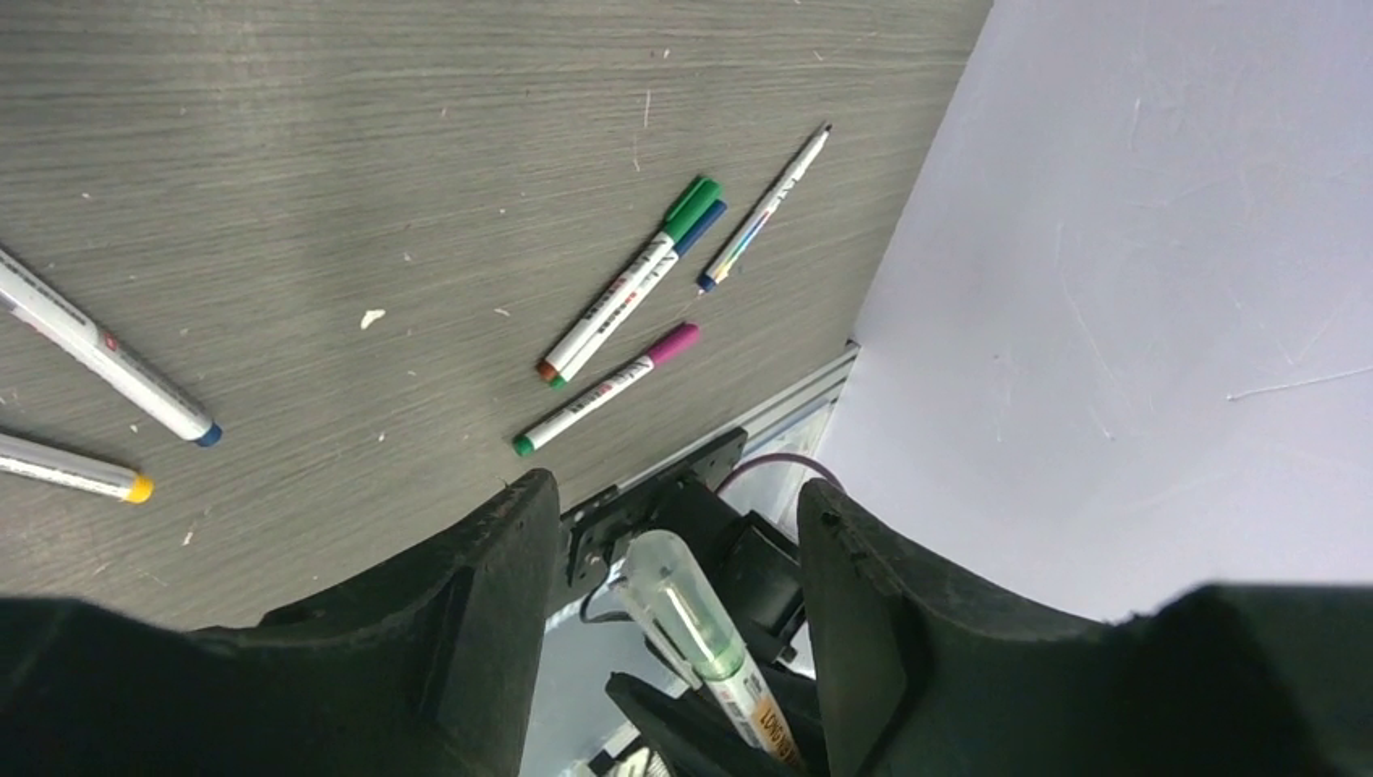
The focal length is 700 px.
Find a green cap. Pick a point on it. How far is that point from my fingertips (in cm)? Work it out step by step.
Where the fingertips would meet: at (674, 477), depth ~ 14.9 cm
Green cap: at (693, 203), depth ~ 37.6 cm
Forward = object depth - fingertip depth = 37.6 - 14.9 = 22.7 cm
Right of the fingertips ~ 0.7 cm
Down from the fingertips ~ -12.0 cm
Total distance = sqrt(forward**2 + right**2 + down**2) = sqrt(22.7**2 + 0.7**2 + (-12.0)**2) = 25.7 cm
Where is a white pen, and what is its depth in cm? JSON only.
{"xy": [63, 470], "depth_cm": 20.6}
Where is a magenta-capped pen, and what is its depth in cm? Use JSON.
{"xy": [679, 340], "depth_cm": 44.5}
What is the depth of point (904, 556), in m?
0.093
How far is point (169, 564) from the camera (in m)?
0.260
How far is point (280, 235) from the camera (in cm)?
22.5
